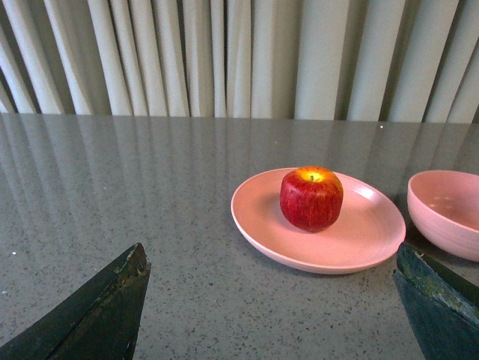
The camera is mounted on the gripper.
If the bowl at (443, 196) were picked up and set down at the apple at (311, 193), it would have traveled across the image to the left.
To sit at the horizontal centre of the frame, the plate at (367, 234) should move left.
